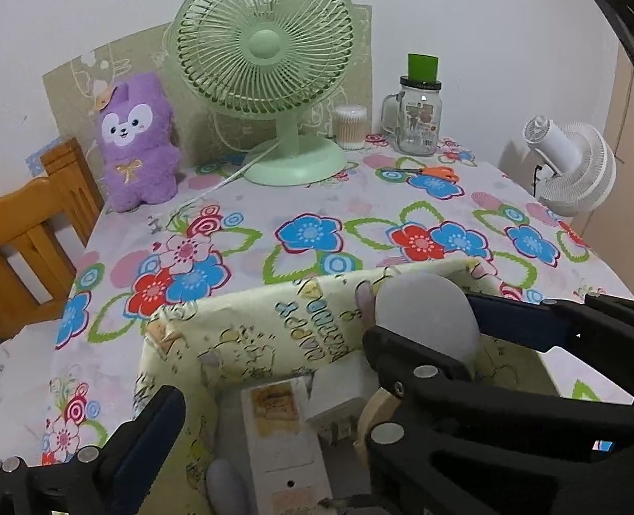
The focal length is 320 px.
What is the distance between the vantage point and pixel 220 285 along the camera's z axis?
0.304 metres

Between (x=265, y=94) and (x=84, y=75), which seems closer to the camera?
(x=265, y=94)

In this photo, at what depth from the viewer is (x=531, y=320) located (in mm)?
106

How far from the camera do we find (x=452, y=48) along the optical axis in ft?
1.757

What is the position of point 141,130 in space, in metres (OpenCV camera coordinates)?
(-0.257, -0.199, 0.390)

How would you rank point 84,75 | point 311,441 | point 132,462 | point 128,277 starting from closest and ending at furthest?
point 132,462, point 311,441, point 128,277, point 84,75

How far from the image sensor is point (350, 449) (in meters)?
0.166

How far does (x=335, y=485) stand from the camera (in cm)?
15.0

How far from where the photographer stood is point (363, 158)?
0.514 metres

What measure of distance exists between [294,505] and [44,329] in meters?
0.463

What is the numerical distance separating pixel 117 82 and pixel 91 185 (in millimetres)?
194

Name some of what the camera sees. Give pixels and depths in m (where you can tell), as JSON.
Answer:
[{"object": "white adapter", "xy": [335, 398], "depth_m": 0.162}, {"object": "white power strip", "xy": [289, 475], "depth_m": 0.145}, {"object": "white fan", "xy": [570, 168]}, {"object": "green desk fan", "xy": [269, 71], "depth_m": 0.307}, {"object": "purple plush toy", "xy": [136, 143], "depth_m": 0.391}, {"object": "floral tablecloth", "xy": [356, 230], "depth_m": 0.359}]

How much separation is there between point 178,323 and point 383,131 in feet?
1.957

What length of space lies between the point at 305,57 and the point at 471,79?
51.6 cm

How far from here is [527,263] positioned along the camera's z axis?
1.022 ft

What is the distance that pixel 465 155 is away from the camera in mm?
542

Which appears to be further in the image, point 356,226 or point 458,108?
point 458,108

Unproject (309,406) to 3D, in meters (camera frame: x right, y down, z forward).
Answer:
(-0.004, 0.089, 0.174)
